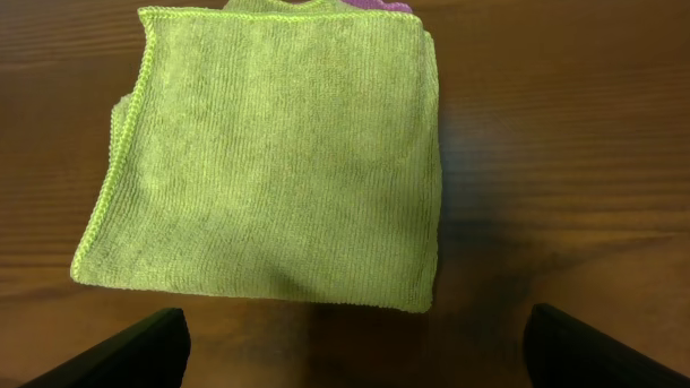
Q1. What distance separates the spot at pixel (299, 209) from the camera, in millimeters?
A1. The camera is 156 millimeters from the spot at pixel (299, 209).

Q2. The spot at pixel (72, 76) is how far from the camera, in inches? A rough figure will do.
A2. I'd estimate 12 inches.

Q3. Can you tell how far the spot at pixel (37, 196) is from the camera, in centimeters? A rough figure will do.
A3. About 24 centimeters from the camera.

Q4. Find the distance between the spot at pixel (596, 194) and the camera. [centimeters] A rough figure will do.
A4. I'd estimate 18 centimeters.

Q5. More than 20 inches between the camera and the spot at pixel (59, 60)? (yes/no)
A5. No.

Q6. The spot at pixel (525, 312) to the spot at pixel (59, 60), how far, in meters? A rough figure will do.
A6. 0.39 meters or so.

